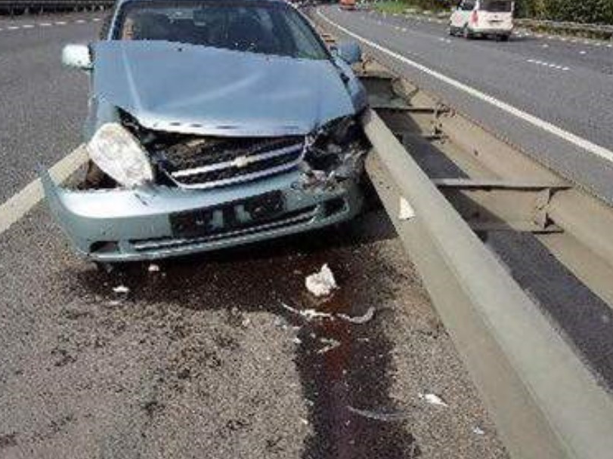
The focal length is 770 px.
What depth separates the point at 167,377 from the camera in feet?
9.83

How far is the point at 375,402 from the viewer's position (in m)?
2.84

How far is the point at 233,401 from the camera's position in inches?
112

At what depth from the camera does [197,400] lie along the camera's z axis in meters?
2.83

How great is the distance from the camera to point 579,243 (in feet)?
10.2

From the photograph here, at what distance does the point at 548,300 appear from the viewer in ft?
12.6

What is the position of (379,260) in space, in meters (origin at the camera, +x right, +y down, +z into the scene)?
(0.40, 0.17, 4.28)

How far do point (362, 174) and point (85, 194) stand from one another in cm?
151

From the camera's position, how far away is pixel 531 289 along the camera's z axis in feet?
12.9

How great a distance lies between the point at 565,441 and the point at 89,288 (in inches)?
109

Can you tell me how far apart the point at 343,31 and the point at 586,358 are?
31.0m

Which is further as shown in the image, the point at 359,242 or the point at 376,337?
the point at 359,242

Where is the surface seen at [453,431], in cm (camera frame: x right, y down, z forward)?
(51, 70, 268)

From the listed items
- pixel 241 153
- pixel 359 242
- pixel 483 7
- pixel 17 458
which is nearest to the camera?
pixel 17 458

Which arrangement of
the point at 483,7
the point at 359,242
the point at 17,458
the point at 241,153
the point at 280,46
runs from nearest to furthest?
the point at 17,458 < the point at 241,153 < the point at 359,242 < the point at 280,46 < the point at 483,7

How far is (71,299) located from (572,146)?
6034 mm

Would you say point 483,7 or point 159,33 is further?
point 483,7

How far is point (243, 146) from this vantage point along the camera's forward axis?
383 centimetres

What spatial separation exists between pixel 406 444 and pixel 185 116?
198 centimetres

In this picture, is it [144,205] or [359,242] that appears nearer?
[144,205]

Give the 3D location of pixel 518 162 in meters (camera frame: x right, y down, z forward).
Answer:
(1.09, -0.34, 3.97)

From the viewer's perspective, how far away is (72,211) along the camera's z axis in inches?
141

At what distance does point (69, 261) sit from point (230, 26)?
2524mm
